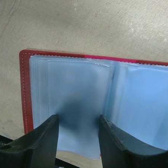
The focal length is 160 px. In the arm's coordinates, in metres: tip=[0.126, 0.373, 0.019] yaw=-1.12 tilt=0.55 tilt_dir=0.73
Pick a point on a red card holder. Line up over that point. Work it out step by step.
Red card holder: pixel (24, 93)
Going straight down, the gripper lands at: (79, 118)
Offset right in the picture ≈ -0.055 m
Offset up in the picture ≈ 0.019 m
Picture right, in the arm's axes = (cos(yaw), sin(yaw)) = (cos(-1.12), sin(-1.12)) = (0.436, -0.900)
Picture up, in the arm's axes = (-sin(yaw), cos(yaw)) = (0.900, 0.436)
Move = offset right · picture right + offset up · picture up = -0.055 · (0.436, -0.900) + 0.019 · (0.900, 0.436) = (-0.007, 0.058) m
Target = tip + move = (0.126, 0.373) + (-0.007, 0.058) = (0.119, 0.431) m
Distance to move = √((-0.007)² + 0.058²) = 0.058 m
Lined up before the move (within 0.02 m)? 0.058 ≥ 0.02, so no
